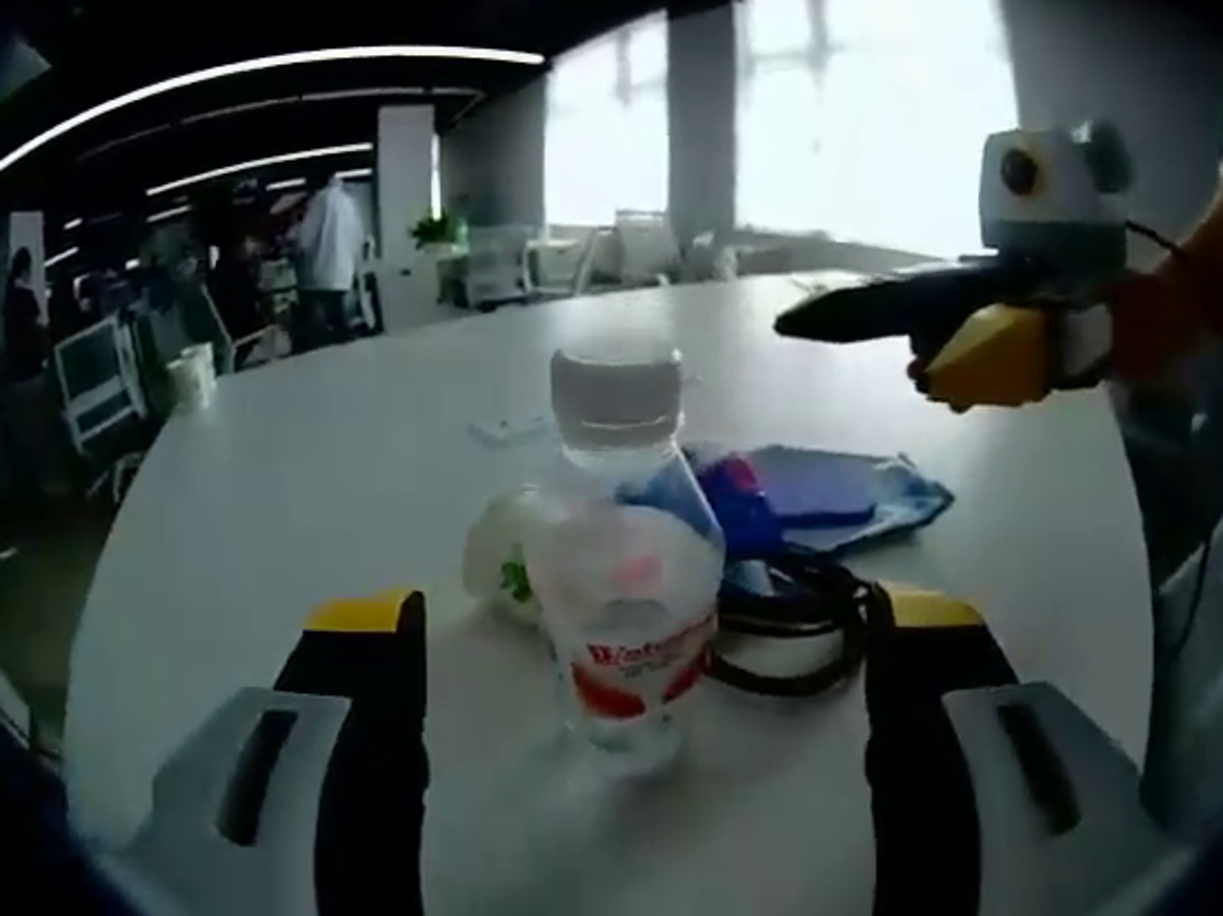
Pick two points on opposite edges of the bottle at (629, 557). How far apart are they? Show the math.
Actual size ≈ 5.4 cm
Edge pixels: (528, 569), (721, 548)
Size in the image = √((721 - 528)² + (569 - 548)²) = 194 px
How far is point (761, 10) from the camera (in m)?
2.110
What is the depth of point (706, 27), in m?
2.456
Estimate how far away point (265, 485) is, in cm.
34.9
